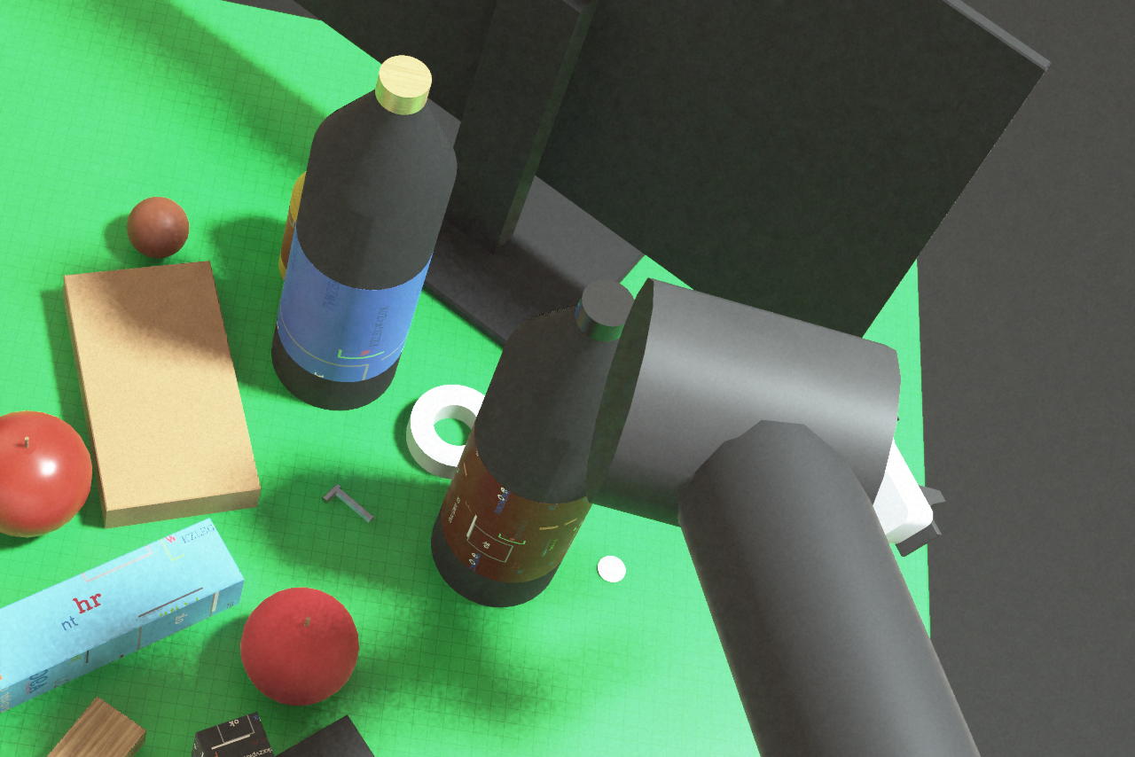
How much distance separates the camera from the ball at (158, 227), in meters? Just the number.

1.34

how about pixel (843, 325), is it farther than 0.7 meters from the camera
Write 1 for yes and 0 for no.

1

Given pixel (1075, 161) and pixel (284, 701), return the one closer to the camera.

pixel (284, 701)

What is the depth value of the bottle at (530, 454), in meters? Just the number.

1.12

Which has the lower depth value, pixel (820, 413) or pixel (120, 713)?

pixel (820, 413)

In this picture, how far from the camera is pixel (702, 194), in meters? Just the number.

1.29

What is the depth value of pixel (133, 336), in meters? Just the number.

1.30

